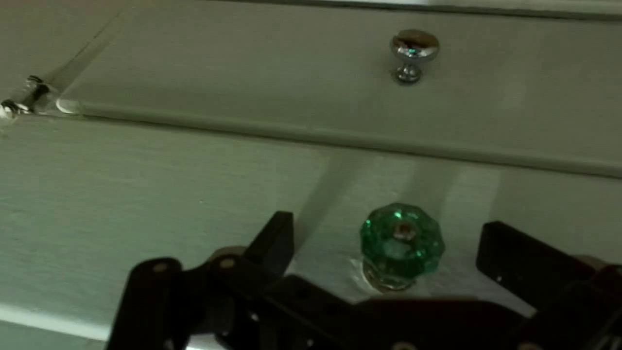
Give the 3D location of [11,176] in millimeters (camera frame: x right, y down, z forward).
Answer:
(-172, 0, 204)

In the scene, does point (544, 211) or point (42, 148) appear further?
point (42, 148)

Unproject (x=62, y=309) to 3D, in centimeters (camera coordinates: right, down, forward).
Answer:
(-10.8, 5.7, 15.4)

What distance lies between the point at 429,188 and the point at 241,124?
12.0cm

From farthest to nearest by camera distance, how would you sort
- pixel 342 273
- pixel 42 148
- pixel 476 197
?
pixel 42 148 → pixel 476 197 → pixel 342 273

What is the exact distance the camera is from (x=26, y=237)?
178 mm

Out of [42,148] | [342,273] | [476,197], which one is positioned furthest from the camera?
[42,148]

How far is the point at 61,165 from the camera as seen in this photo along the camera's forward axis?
0.208m

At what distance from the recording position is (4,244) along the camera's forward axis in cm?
17.6

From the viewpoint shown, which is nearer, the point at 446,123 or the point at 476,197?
the point at 476,197

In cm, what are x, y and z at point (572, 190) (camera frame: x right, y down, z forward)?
(13.5, 0.7, 18.5)

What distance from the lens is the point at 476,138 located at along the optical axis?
212mm

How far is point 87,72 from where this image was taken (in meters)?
0.264

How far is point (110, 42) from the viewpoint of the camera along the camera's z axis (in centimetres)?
29.3

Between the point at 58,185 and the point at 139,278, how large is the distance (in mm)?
137

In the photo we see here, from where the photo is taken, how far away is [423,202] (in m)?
0.183

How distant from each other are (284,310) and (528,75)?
0.247 m

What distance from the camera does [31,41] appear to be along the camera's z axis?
30.5cm

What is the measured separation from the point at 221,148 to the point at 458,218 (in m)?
0.137

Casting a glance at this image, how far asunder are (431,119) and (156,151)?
0.169 meters

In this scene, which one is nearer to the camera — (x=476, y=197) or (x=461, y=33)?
(x=476, y=197)

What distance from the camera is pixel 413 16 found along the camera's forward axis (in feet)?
0.993

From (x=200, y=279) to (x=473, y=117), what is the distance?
19.1cm
